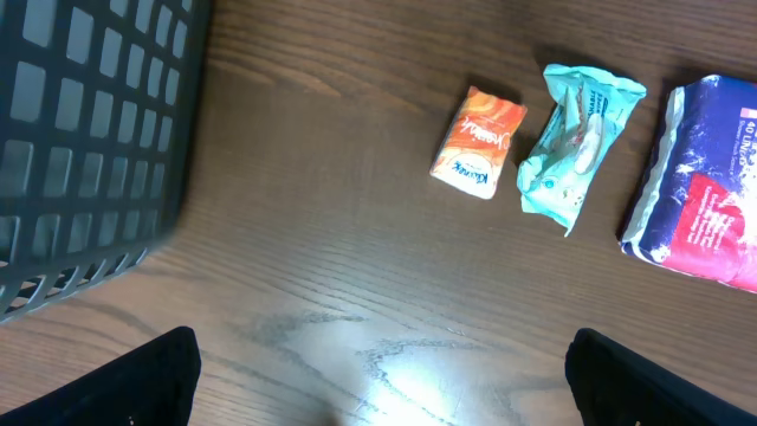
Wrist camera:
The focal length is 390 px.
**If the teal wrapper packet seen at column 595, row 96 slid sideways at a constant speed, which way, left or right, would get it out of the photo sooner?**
right

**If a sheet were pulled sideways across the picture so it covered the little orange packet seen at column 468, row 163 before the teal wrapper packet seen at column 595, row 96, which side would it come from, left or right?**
left

